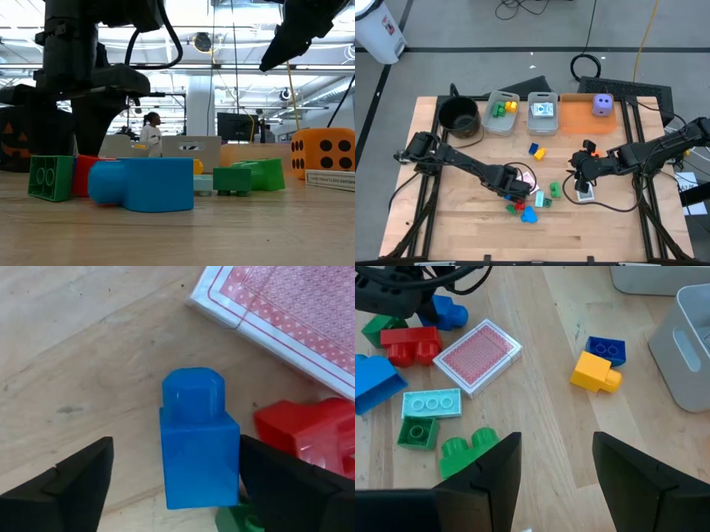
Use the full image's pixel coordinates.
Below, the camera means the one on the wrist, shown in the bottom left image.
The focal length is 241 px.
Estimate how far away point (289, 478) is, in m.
0.07
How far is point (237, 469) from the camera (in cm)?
10.0
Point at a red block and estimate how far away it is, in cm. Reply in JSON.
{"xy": [315, 432], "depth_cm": 9.5}
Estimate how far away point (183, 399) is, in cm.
9.9
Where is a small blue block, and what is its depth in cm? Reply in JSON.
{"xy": [199, 451], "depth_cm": 9.9}
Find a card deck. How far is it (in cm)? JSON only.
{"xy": [296, 321], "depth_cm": 9.4}
